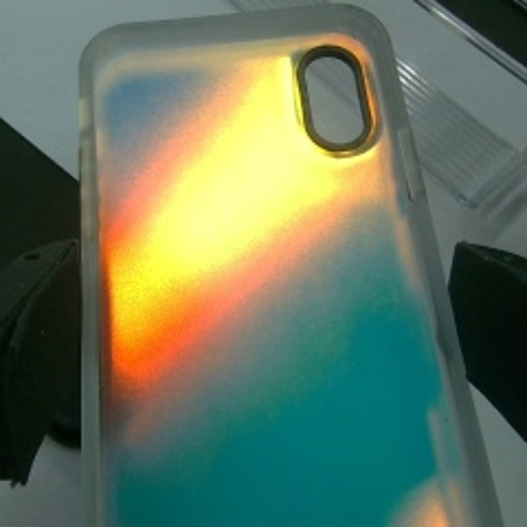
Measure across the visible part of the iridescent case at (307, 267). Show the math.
Real span ~ 6.6 cm
Opposite edges: (84, 269), (440, 266)
Span in the image = sqrt((440 - 84)**2 + (269 - 266)**2) = 356 px
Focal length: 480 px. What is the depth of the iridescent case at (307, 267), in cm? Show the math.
Distance = focal length * real span / span in the image = 480 * 6.6 / 356 = 8.9 cm
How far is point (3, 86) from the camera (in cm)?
22.6
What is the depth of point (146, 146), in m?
0.097
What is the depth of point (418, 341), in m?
0.084
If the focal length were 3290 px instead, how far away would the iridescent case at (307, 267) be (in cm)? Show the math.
Distance = focal length * real span / span in the image = 3290 * 6.6 / 356 = 61.0 cm
